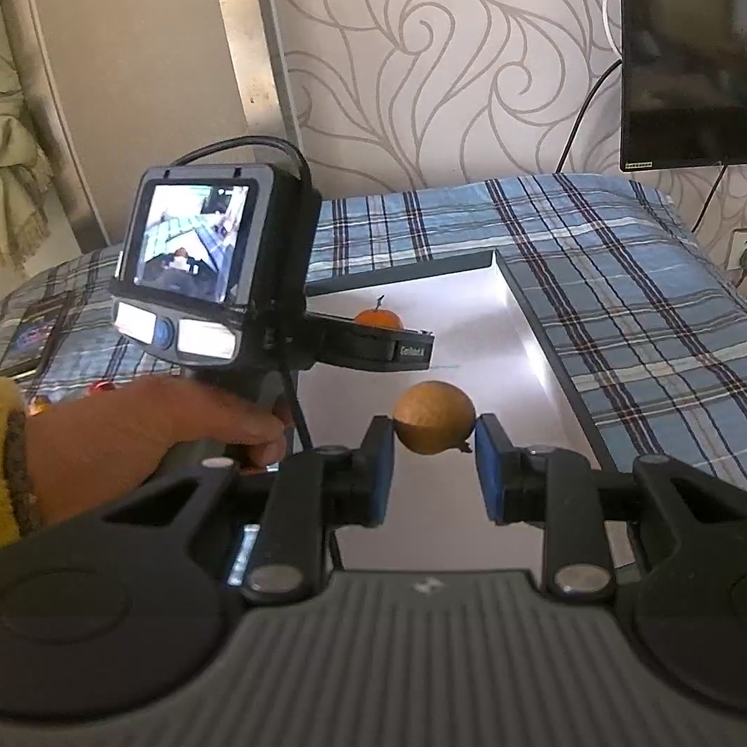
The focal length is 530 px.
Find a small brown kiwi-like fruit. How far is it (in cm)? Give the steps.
Pixel: (435, 415)
Edges: (428, 381), (440, 451)
Size in pixels = sqrt((440 - 428)^2 + (451 - 381)^2) = 71 px
Physical size ≈ 2.0 cm
Distance = focal length * physical size / size in pixels = 530 * 2.0 / 71 = 14.9 cm
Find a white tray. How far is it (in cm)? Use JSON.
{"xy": [486, 348], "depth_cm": 40.4}
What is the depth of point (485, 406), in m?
0.352
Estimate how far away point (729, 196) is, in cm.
82.4
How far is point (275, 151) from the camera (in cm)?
65.7
